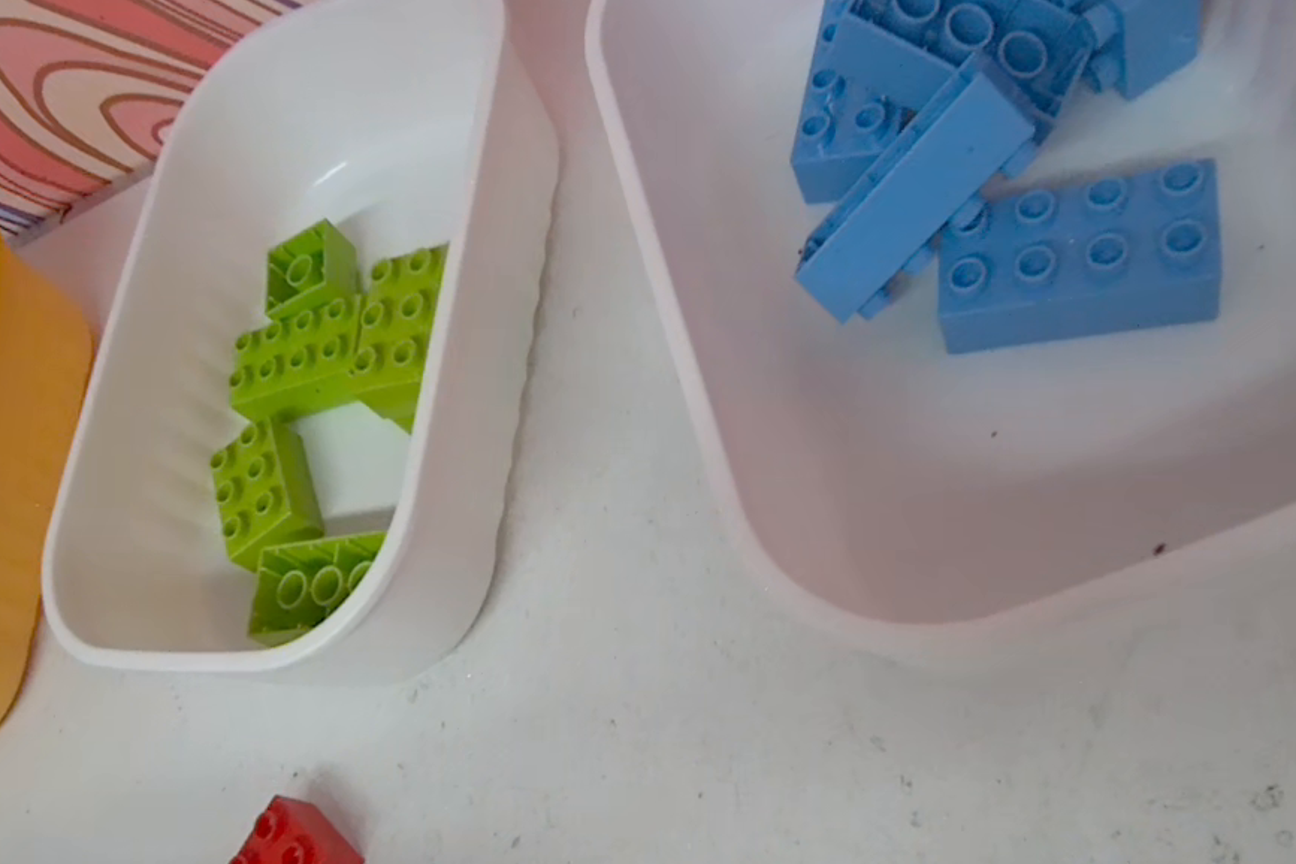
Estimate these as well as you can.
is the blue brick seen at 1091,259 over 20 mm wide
yes
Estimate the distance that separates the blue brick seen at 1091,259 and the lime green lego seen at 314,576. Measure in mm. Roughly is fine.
256
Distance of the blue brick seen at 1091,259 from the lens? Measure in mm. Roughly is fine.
250
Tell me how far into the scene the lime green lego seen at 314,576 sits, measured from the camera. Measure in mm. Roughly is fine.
359
